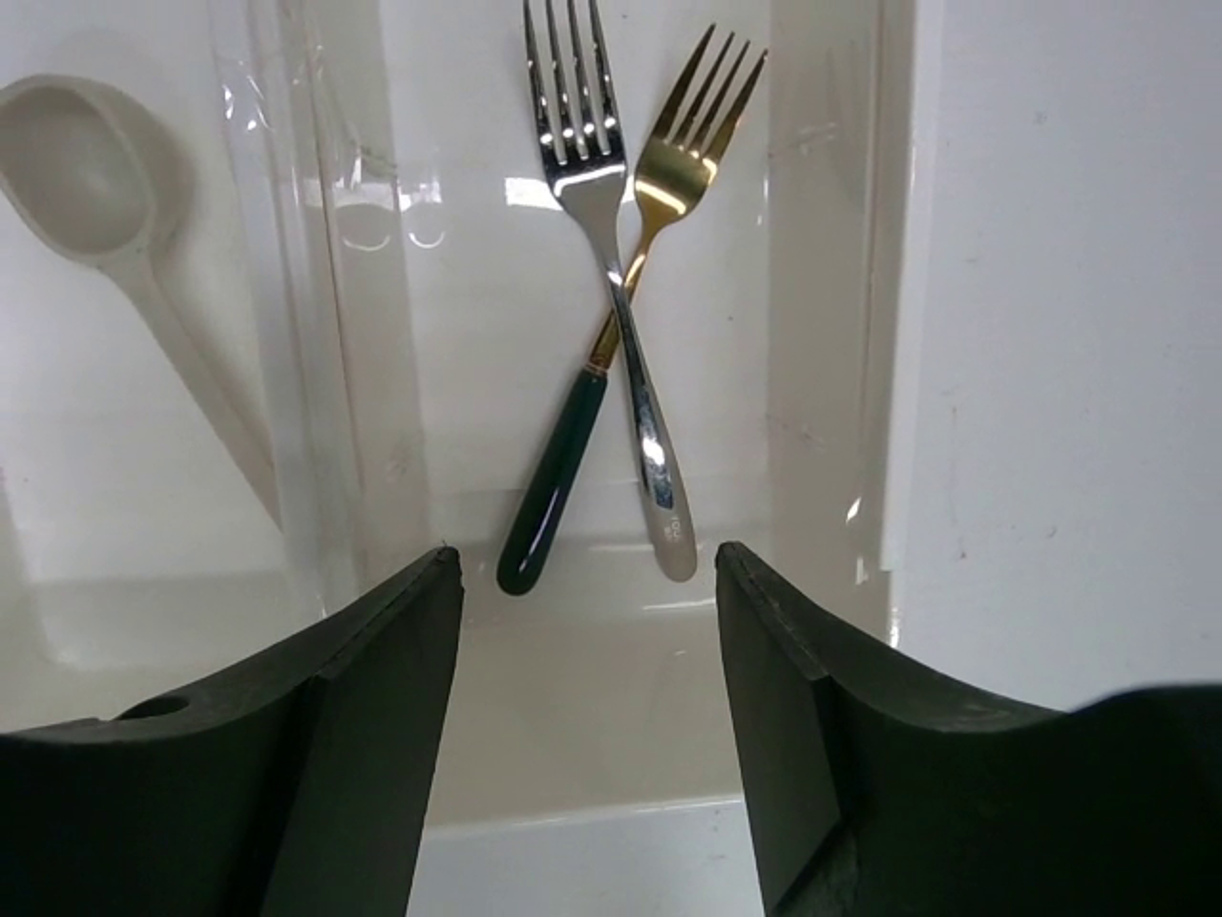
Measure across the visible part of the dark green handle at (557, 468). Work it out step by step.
Actual size ≈ 8.4 cm
Endpoints: (509, 593), (595, 370)
Size in pixels = sqrt((595 - 509)^2 + (593 - 370)^2) = 239 px
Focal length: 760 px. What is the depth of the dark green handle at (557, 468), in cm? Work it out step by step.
Distance from the camera = focal length * actual size / size in pixels = 760 * 8.4 / 239 = 26.7 cm
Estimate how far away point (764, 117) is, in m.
0.242
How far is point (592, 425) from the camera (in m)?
0.257
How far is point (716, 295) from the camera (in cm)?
25.5
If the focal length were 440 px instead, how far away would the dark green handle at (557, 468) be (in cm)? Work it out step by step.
Distance from the camera = focal length * actual size / size in pixels = 440 * 8.4 / 239 = 15.5 cm
